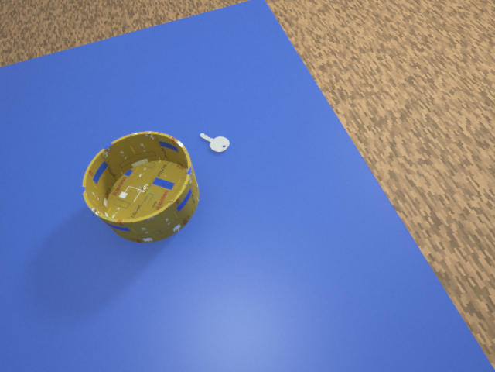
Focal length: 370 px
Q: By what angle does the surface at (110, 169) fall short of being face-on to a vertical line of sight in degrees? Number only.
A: 87
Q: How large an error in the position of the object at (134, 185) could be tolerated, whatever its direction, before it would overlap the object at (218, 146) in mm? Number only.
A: 40
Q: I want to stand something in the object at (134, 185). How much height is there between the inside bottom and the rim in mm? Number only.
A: 48
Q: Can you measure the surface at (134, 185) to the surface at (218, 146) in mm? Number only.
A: 111
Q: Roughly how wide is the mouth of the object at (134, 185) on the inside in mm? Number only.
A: 108
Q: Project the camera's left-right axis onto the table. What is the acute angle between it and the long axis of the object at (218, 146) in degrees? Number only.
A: 36
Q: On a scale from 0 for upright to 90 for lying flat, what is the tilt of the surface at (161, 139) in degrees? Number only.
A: 2
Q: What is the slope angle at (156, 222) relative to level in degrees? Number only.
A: 88
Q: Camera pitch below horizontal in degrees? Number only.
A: 57
